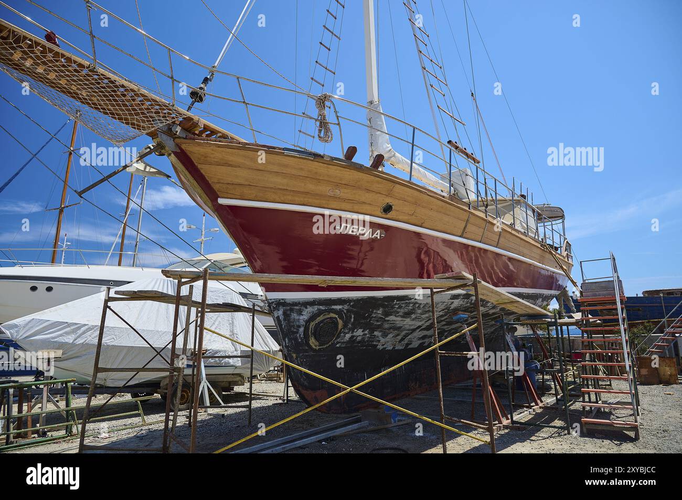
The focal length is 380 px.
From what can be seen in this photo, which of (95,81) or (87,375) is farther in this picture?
(87,375)

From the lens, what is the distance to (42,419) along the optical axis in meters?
6.42

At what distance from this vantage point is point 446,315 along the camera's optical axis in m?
7.20

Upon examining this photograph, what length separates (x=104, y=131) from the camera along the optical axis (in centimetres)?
508

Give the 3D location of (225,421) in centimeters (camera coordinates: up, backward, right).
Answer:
(-332, -745, -224)

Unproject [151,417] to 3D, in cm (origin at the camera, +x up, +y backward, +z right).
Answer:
(-341, -783, -385)

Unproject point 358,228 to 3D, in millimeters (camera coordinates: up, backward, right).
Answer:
(319, -5637, 258)

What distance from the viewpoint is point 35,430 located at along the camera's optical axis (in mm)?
5855

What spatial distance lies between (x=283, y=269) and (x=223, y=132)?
2052 millimetres

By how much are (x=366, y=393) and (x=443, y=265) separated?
8.80 ft

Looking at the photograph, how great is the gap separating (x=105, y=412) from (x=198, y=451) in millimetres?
4863

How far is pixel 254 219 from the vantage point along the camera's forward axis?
5305 millimetres

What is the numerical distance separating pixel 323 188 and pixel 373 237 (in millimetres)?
1068

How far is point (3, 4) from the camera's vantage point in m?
3.59

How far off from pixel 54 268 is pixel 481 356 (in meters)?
14.6

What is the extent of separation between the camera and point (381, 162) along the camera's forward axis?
5.96 metres

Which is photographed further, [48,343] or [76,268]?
[76,268]

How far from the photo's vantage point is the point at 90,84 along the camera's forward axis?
14.3ft

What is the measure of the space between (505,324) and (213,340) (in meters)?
7.05

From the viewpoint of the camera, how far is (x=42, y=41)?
12.8 ft
